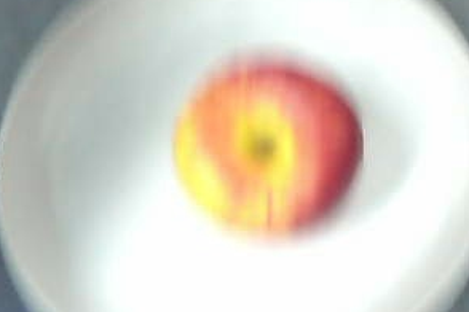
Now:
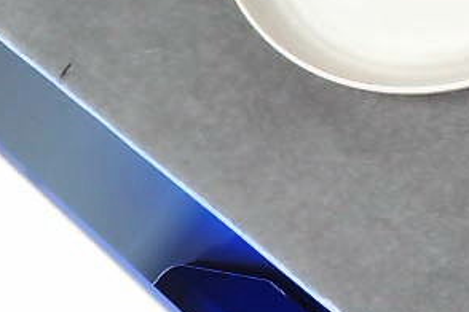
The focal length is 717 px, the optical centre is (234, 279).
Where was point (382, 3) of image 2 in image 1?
[190, 275]
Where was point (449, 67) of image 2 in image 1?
out of view
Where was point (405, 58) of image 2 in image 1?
out of view
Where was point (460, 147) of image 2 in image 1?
out of view
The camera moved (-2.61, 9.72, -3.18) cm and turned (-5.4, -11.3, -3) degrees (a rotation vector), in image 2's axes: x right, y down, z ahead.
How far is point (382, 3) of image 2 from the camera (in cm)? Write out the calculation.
In image 1: (190, 275)
Lens distortion: small
With the camera's turn undone = (190, 275) rotated by (5.4, 11.3, 3) degrees = (334, 208)
Shift in y = 208 − 3 = 205 px
Pixels from centre = 208 − 279 = -71 px
Depth = (focal length × move down − pixels from centre × move ahead) / shift = (717 × 9.72 − (-71) × (-3.18)) / 205 = (6969.24 − 225.78) / 205 = 6743.46 / 205 = 32.9 cm
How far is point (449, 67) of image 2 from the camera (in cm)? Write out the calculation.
In image 1: out of view, so can't triangulate
Depth ≈ 31.3 cm
